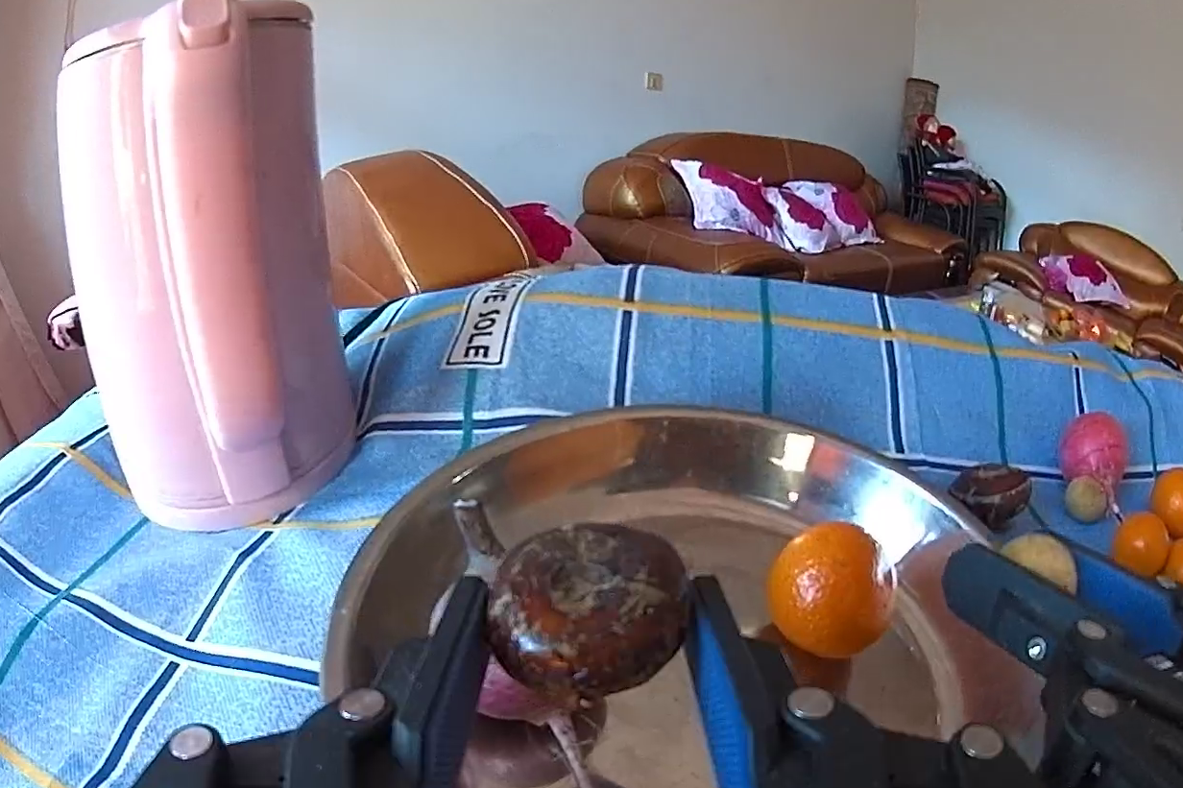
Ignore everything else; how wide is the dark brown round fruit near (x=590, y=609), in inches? 1.5in or so.
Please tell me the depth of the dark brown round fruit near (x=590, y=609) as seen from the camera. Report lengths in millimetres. Estimated at 100mm.
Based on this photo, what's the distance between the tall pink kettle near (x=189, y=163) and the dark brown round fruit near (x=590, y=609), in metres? Just about 0.154m.
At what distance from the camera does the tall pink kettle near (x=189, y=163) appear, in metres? Around 0.121m.
